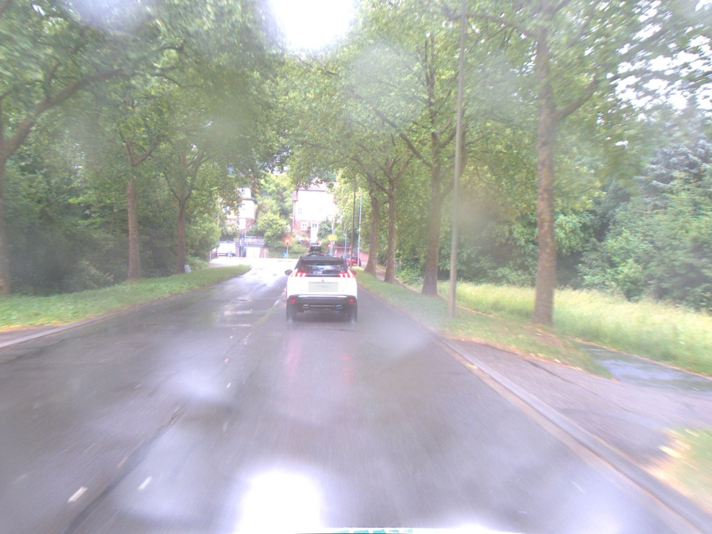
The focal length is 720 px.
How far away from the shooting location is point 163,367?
9.71m

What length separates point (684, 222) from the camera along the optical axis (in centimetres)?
4180

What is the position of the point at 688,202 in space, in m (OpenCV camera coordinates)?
(20.17, -3.73, 43.70)

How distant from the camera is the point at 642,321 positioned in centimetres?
2705

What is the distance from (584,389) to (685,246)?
3453 centimetres

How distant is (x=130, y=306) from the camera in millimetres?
20039

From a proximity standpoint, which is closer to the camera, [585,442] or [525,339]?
[585,442]

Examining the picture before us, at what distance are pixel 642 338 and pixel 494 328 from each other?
10.4m

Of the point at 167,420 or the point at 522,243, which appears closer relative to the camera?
the point at 167,420

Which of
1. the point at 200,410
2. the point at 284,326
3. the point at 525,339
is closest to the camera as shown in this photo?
the point at 200,410

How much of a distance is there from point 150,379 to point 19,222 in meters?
22.2

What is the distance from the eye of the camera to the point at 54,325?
49.5 feet

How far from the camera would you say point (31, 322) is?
1503 cm

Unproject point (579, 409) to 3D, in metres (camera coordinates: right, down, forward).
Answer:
(2.41, 1.46, 7.77)

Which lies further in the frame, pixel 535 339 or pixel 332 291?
pixel 332 291

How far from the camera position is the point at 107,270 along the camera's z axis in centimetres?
5217

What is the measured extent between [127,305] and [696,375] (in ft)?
49.9

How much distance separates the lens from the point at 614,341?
81.9ft

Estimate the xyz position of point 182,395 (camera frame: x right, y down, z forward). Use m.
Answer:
(-1.90, 1.35, 7.89)

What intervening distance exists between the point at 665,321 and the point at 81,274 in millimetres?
33099

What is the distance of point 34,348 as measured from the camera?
1161cm

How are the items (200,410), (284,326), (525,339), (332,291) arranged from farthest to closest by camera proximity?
1. (332,291)
2. (284,326)
3. (525,339)
4. (200,410)

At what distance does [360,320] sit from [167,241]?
4687 cm
